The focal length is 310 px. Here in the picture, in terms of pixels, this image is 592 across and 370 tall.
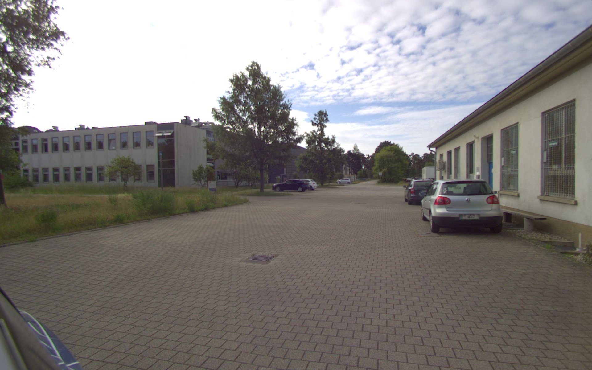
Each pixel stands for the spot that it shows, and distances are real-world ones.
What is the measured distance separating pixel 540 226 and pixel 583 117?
3262mm

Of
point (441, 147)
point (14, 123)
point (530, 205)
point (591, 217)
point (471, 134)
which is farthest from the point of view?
point (441, 147)

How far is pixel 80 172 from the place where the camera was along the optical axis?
40191 millimetres

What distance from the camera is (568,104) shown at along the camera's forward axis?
740 cm

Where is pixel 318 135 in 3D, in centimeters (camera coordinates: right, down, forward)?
(461, -817, 5337)

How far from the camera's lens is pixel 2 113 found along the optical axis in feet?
44.3

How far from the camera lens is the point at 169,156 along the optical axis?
38711 millimetres

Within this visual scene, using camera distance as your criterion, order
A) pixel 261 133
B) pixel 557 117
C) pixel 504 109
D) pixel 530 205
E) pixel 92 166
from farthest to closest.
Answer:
pixel 92 166 → pixel 261 133 → pixel 504 109 → pixel 530 205 → pixel 557 117

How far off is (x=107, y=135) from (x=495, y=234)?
140 feet

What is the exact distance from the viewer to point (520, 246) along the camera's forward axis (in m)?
6.43

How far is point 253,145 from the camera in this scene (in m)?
27.3

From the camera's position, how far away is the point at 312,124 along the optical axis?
182 feet

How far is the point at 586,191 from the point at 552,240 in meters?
1.23

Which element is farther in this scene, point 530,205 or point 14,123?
point 14,123

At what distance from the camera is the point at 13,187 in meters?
38.6

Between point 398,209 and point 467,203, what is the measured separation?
7.09 metres

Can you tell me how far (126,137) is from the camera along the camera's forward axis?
124 feet

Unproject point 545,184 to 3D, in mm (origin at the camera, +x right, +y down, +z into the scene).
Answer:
(6924, 26, 8367)

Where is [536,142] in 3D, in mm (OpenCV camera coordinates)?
(6990, -1144, 8763)

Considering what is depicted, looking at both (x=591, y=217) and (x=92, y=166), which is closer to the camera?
(x=591, y=217)

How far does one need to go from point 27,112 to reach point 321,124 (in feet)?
141

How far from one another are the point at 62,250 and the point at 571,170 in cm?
1167

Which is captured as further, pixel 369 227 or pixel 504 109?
pixel 504 109
